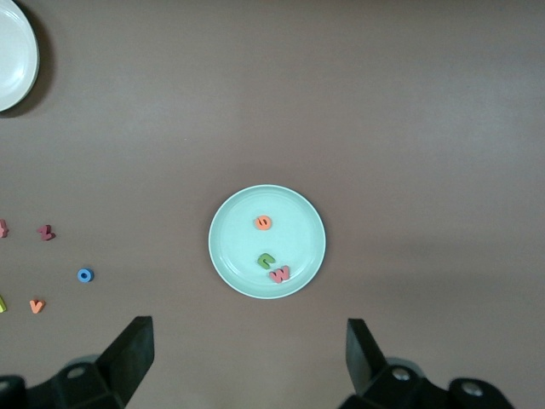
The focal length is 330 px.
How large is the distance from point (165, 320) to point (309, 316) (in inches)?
10.52

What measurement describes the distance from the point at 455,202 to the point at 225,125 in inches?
16.35

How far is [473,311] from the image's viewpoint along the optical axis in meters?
0.587

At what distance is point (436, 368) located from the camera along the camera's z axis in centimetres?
60.4

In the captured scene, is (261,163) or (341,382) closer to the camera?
(261,163)

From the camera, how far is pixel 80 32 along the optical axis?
21.56 inches

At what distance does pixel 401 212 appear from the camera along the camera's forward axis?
1.865 ft

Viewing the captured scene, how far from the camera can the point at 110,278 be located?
1.981 ft

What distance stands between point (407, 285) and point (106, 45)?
2.182ft

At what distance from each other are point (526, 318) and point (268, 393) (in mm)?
490

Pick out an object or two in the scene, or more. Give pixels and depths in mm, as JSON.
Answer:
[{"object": "pale mint-green plate", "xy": [231, 231], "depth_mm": 574}]

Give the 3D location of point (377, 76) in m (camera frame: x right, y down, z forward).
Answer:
(0.170, -0.214, 0.540)

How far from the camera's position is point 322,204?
0.571m

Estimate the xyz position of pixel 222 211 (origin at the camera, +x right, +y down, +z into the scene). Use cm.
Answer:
(-8.7, 1.0, 55.7)

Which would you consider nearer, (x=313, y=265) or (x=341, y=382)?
(x=313, y=265)

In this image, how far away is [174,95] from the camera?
556mm

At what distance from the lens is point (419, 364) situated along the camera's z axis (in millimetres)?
604
